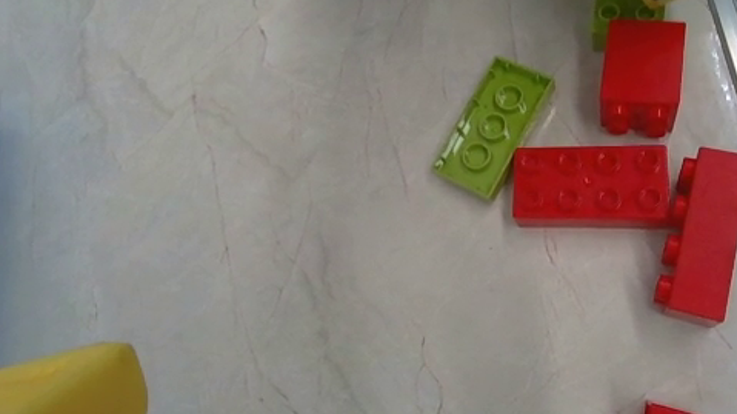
Point to a small green brick.
(x=619, y=8)
How far to the left or right of where the gripper is pointing is the green plate near (x=493, y=126)? (in cm)
2.4 to the right
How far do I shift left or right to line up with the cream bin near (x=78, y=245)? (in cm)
No cream bin in this image.
Give the horizontal offset in the image from the fingertips to the long red brick near (x=591, y=185). (in cm)
6.2 to the right
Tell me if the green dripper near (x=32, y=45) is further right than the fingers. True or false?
Not in the image.
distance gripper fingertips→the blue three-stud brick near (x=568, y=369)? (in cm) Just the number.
Not visible.
Point to a square red brick.
(x=643, y=76)
